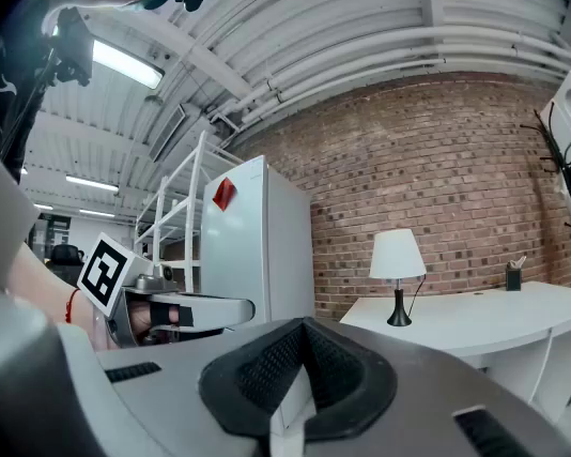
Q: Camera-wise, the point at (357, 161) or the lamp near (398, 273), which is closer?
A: The lamp near (398, 273)
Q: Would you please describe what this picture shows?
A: It is a wide-angle view from a gripper in an indoor room with a brick wall, a white desk with a table lamp on it, a tall white cabinet or fridge, and a hand holding another gripper device with a black and white marker on the left.
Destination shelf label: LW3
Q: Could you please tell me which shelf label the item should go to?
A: LW3
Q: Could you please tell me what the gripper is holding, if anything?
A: Nothing, as far as can be seen.
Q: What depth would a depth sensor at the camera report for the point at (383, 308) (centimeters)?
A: 68.4 centimeters
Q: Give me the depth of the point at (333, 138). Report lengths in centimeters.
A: 127.1 centimeters
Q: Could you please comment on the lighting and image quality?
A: The room is brightly lit and mostly clear, with strong wide-angle distortion and some softness.
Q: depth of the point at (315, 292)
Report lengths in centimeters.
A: 116.2 centimeters
